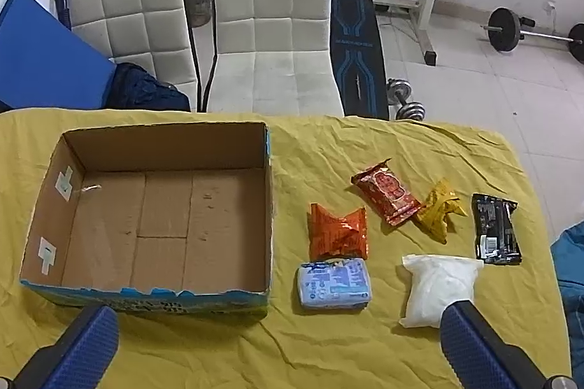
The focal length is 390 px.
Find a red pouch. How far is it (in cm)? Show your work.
Pixel: (386, 194)
Edge pixels: (366, 168), (408, 220)
Span in pixels = sqrt((408 - 366)**2 + (220 - 168)**2) = 67 px
True span ~ 11.0 cm
Depth = focal length * true span / span in pixels = 390 * 11.0 / 67 = 64.0 cm
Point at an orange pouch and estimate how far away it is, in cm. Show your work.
Pixel: (338, 231)
Edge pixels: (308, 232), (368, 230)
Span in pixels = sqrt((368 - 308)**2 + (232 - 230)**2) = 60 px
True span ~ 9.1 cm
Depth = focal length * true span / span in pixels = 390 * 9.1 / 60 = 59.1 cm
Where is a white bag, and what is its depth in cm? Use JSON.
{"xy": [439, 288], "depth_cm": 49.6}
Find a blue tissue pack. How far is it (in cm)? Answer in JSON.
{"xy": [334, 285], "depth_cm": 51.9}
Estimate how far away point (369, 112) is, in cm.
161.0
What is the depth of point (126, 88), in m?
1.085
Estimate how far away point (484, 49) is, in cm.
212.5
